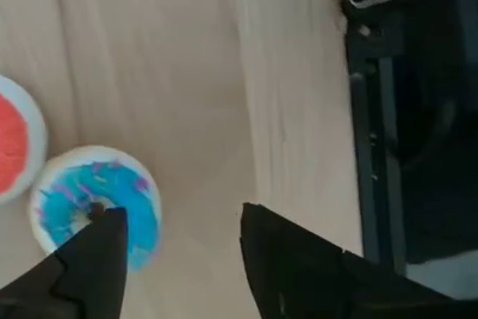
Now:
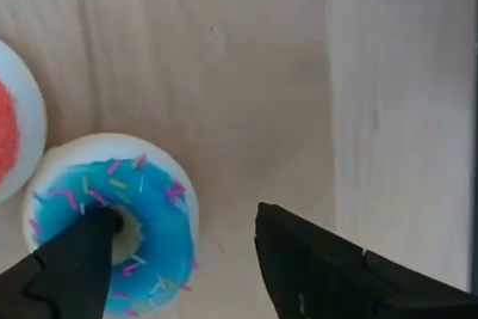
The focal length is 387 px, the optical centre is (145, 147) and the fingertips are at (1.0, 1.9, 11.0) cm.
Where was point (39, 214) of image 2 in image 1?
[45, 204]
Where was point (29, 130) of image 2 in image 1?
[35, 144]
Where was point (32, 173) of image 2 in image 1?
[37, 174]
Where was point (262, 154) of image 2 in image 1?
[202, 155]
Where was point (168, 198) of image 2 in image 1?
[136, 188]
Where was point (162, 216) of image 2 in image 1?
[133, 202]
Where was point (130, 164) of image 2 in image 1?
[107, 165]
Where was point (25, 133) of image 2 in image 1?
[32, 146]
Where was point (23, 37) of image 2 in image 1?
[28, 78]
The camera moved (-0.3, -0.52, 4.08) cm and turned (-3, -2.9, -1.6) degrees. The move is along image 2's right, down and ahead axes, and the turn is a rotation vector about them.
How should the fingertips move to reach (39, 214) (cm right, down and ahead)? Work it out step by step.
Match in image 1: (45, 204)
Lens distortion: small
With the camera's turn undone = (45, 204) rotated by (3, 2.9, 1.6) degrees = (65, 180)
Parallax in y = 180 - 214 = -34 px
Pixels from centre = 180 - 147 = 33 px
Depth = (focal length * move down - pixels from centre * move ahead) / parallax = (387 * (-0.52) - 33 * 4.08) / (-34) = (-201.24 - 134.64) / (-34) = -335.88 / (-34) = 9.9 cm
Right of the camera = (x - centre x) * depth / focal length = (39 - 145) * 9.9 / 387 = -2.7 cm
Down from the camera = (y - centre y) * depth / focal length = (214 - 147) * 9.9 / 387 = 1.7 cm
From the fingertips = (right, down, depth) - fingertips = (-2.7, 1.7, 9.9) - (1.0, 1.9, 11.0) = (-3.7, -0.2, -1.1) cm
Is that point where the fingertips would close? maybe
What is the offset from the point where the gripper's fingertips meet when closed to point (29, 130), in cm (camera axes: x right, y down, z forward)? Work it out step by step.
Match in image 1: (35, 144)
Lens distortion: small
With the camera's turn undone = (35, 144) rotated by (3, 2.9, 1.6) degrees = (56, 121)
Parallax in x = 56 - 29 = 27 px
Pixels from centre = 56 - 145 = -89 px
Depth = (focal length * move right - pixels from centre * move ahead) / parallax = (387 * (-0.3) - (-89) * 4.08) / 27 = (-116.1 - (-363.12)) / 27 = 247.02 / 27 = 9.1 cm
Right of the camera = (x - centre x) * depth / focal length = (29 - 145) * 9.1 / 387 = -2.7 cm
Down from the camera = (y - centre y) * depth / focal length = (130 - 147) * 9.1 / 387 = -0.4 cm
From the fingertips = (right, down, depth) - fingertips = (-2.7, -0.4, 9.1) - (1.0, 1.9, 11.0) = (-3.7, -2.3, -1.9) cm
Is that point where the fingertips would close? no
